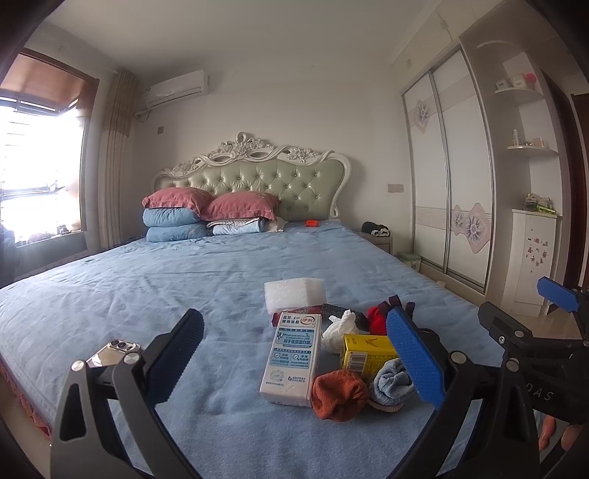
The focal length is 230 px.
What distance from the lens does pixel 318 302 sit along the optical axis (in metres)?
0.379

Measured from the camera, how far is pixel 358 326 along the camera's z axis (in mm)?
310

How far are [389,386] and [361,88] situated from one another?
2750 millimetres

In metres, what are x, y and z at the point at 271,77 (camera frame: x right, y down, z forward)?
(-0.281, -1.899, 2.016)

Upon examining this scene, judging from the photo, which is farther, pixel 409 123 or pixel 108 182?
pixel 409 123

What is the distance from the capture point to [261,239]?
1.413 m

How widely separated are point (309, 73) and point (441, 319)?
8.741 ft

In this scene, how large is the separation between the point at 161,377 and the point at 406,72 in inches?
112.16

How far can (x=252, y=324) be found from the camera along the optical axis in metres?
0.403

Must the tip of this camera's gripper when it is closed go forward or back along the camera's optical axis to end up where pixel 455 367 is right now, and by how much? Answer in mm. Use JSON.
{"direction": "back", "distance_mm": 72}

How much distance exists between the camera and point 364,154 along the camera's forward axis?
7.132 ft

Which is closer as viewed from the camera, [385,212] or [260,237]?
[260,237]

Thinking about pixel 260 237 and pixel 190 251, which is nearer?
pixel 190 251

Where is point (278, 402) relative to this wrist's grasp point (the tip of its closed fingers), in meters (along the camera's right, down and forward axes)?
(-0.019, 0.133, 0.071)

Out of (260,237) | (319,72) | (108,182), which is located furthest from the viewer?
(319,72)

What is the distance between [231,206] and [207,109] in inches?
53.20

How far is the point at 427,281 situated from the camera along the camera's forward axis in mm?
565

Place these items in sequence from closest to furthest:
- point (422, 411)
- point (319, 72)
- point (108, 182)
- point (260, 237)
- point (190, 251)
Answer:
point (422, 411) → point (190, 251) → point (260, 237) → point (108, 182) → point (319, 72)

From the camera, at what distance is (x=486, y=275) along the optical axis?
1.186 m

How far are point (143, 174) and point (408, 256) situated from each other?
123.85 inches

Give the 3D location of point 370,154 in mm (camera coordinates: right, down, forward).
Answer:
(782, -972, 2172)

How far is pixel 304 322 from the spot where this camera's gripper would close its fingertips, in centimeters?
14.3

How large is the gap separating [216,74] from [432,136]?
8.080 feet

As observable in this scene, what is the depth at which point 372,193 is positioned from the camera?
2250 millimetres

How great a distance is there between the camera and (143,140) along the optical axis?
2.088 m

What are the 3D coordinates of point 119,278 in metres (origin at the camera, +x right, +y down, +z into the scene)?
(-0.680, 0.123, 0.668)

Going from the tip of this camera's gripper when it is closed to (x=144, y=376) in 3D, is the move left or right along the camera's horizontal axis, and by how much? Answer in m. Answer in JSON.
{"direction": "left", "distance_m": 0.054}
